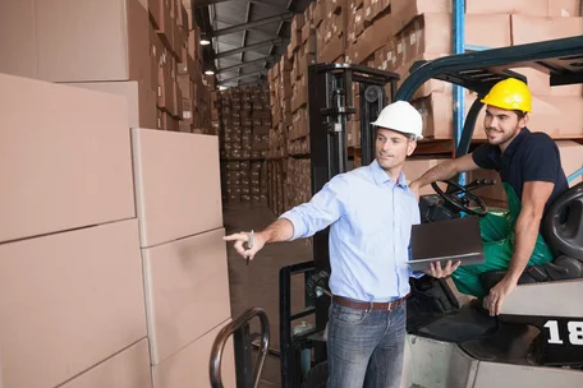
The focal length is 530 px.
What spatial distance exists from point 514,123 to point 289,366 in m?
1.80

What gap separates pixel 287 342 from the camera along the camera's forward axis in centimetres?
300

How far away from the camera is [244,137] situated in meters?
16.5

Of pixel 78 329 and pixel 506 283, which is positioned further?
pixel 506 283

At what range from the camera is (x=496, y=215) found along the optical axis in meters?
2.53

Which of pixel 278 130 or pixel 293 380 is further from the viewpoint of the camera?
pixel 278 130

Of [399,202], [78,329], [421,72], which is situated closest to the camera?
[78,329]

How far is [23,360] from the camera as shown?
4.86 feet

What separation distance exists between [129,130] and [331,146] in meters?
1.09

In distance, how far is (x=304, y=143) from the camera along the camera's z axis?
844cm

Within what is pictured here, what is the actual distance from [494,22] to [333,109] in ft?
5.79

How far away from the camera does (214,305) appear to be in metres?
2.44

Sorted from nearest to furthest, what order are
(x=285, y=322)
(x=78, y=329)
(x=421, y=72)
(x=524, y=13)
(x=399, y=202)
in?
(x=78, y=329) → (x=399, y=202) → (x=421, y=72) → (x=285, y=322) → (x=524, y=13)

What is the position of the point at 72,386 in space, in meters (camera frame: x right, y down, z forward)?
(-0.66, 0.58, 1.64)

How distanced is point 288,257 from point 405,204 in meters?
6.09

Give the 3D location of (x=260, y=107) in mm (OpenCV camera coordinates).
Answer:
(-967, -2691, 16424)

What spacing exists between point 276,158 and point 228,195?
4.94 meters

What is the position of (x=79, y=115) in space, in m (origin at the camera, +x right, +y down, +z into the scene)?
(-0.67, -0.25, 1.70)

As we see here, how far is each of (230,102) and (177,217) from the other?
14.6m

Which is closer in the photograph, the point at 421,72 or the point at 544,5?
the point at 421,72

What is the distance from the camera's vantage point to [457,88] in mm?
3604

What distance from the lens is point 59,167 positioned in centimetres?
160

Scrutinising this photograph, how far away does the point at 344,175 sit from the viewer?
1985mm
